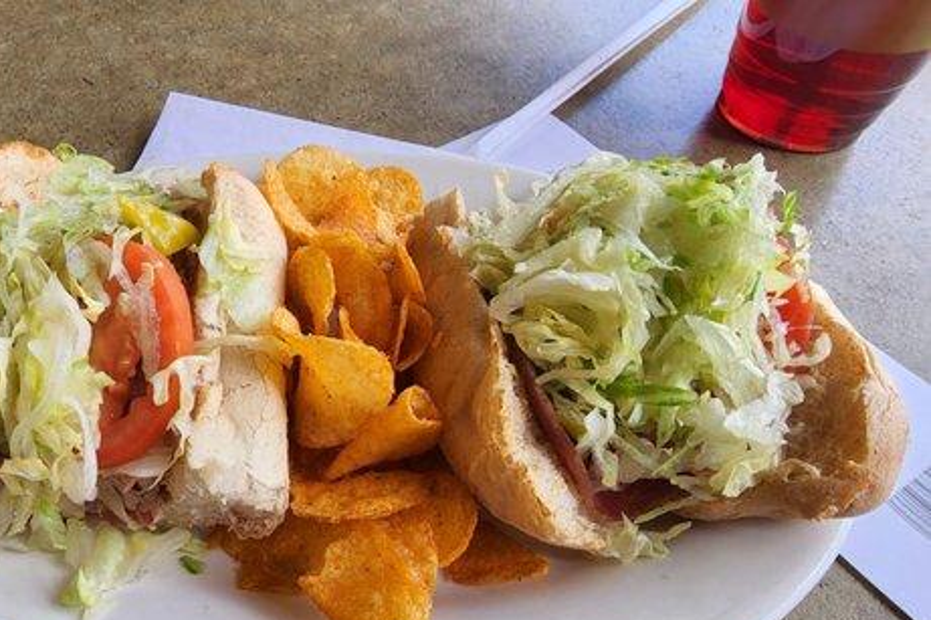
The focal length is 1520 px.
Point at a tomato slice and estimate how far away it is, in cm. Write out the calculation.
Location: (124, 360)
Edge pixels: (122, 463), (156, 251)
Span in pixels = sqrt((156 - 122)**2 + (463 - 251)**2) = 215 px
True span ~ 6.4 cm
Depth = focal length * true span / span in pixels = 1520 * 6.4 / 215 = 45.2 cm
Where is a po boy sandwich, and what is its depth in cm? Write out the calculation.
Location: (649, 358)
Edge pixels: (427, 289), (903, 439)
Span in pixels = sqrt((903 - 427)**2 + (439 - 289)**2) = 499 px
True span ~ 15.3 cm
Depth = focal length * true span / span in pixels = 1520 * 15.3 / 499 = 46.6 cm
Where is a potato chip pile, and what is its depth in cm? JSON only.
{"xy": [364, 421], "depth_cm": 46.4}
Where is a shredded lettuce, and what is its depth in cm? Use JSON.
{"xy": [25, 372], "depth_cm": 43.9}
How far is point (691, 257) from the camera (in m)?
0.47
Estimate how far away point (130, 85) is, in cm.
65.6
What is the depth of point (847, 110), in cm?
63.5
